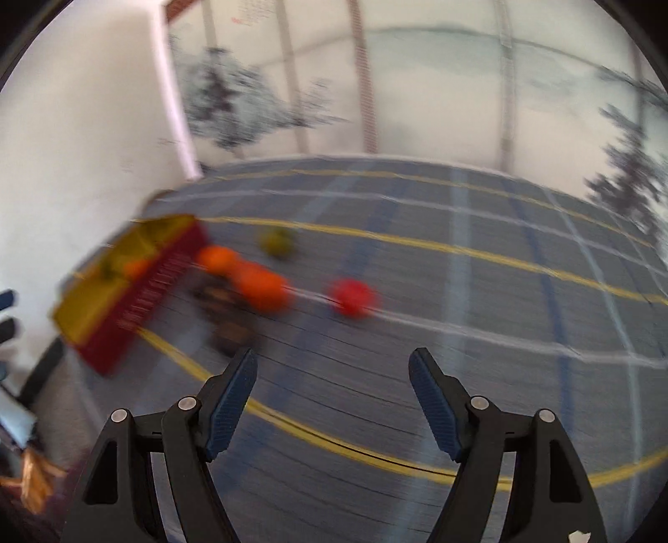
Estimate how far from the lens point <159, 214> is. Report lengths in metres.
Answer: 0.494 metres
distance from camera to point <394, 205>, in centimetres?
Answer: 34.7 centimetres
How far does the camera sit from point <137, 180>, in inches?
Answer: 51.0 inches
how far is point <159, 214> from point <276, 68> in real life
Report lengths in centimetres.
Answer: 102.2 centimetres
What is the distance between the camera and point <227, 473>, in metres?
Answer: 0.118 metres
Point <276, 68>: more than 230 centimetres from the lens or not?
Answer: no
